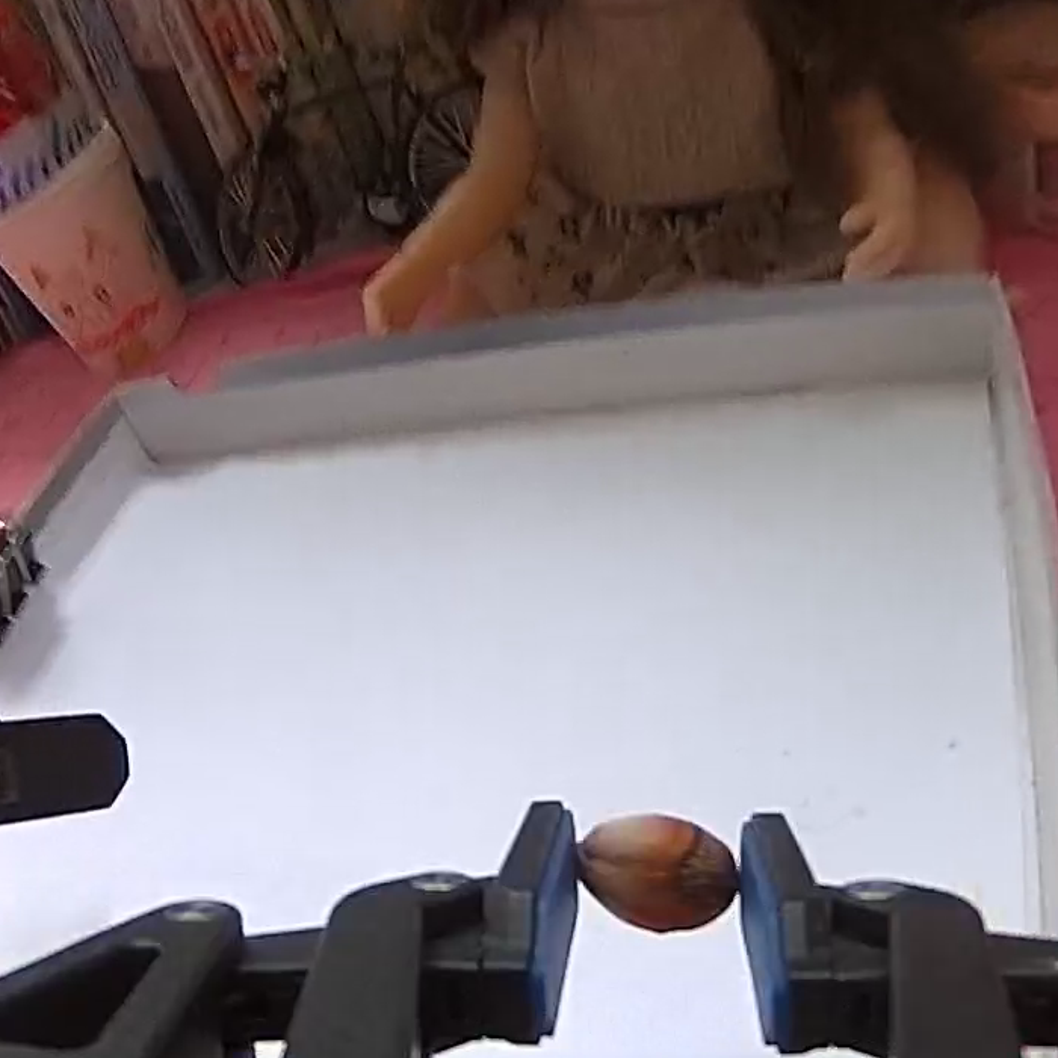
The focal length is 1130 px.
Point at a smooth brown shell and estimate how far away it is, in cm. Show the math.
Location: (658, 875)
Endpoints: (658, 813), (658, 933)
Size in pixels = 933 − 813 = 120 px
Real size ≈ 1.5 cm
Distance from the camera = focal length × real size ÷ size in pixels = 1130 × 1.5 ÷ 120 = 14.1 cm
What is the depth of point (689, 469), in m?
0.311
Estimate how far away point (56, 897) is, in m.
0.252
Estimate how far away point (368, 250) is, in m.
0.468
